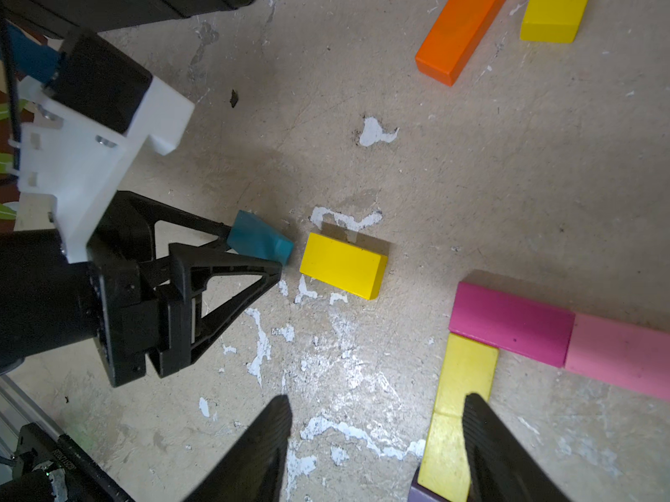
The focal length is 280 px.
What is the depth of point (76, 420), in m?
0.339
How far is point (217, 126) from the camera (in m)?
0.276
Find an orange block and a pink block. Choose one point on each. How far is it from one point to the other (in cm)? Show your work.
Orange block: at (466, 18), depth ~ 17.8 cm
Pink block: at (667, 367), depth ~ 13.3 cm
Difference in the image plane ~ 20.4 cm
Depth difference = 17.8 - 13.3 = 4.5 cm
Distance = sqrt(difference in the image plane**2 + depth difference**2) = sqrt(20.4**2 + 4.5**2) = 20.9 cm
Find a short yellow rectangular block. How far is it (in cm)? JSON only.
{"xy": [469, 363], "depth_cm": 16.6}
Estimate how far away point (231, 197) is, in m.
0.264
